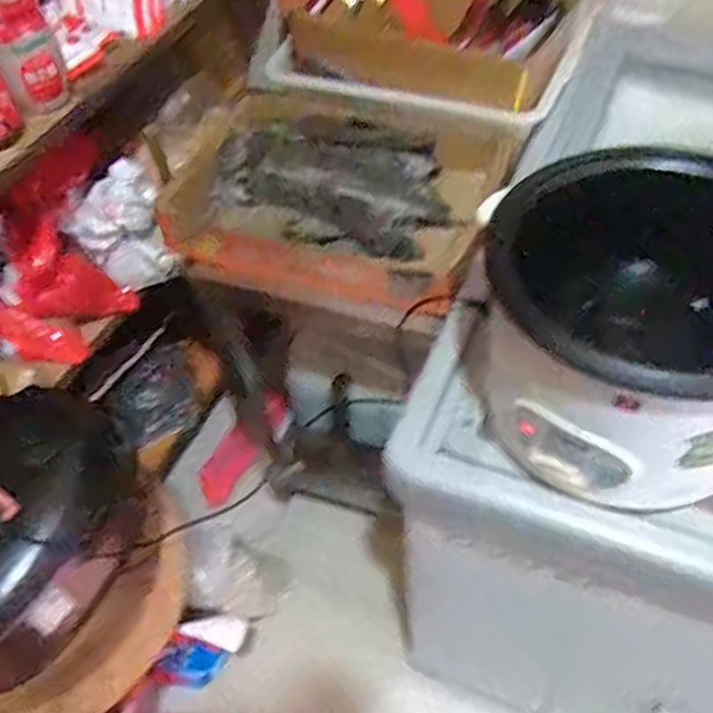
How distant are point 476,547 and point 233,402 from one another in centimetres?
62.2

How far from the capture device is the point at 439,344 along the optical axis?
0.82 meters

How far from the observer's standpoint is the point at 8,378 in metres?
1.15

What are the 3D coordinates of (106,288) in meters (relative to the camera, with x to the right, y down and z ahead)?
(-0.430, -0.117, 1.209)

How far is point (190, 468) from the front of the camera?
1.58 m

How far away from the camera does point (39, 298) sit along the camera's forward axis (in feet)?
3.78

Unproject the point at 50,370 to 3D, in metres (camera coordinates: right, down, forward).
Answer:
(-0.519, 0.023, 1.195)

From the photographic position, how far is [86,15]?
3.501ft

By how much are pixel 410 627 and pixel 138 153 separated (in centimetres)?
102.7

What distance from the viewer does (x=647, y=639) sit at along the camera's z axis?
4.100ft

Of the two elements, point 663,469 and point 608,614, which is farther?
point 608,614

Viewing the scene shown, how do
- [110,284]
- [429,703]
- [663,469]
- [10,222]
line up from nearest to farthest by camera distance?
[663,469] < [10,222] < [110,284] < [429,703]

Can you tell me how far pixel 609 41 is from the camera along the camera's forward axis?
1167mm

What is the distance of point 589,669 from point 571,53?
105.2 centimetres

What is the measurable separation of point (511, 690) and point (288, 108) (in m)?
1.11

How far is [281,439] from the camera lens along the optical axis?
1.54 metres

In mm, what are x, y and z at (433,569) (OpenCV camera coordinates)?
(156, 430, 1420)

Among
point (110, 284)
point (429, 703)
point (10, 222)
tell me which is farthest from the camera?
point (429, 703)

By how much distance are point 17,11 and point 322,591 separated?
3.710 ft

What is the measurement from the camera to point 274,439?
5.132 feet

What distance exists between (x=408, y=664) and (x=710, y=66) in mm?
1204

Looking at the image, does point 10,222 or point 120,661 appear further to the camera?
point 10,222

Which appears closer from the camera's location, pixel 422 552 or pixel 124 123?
pixel 124 123
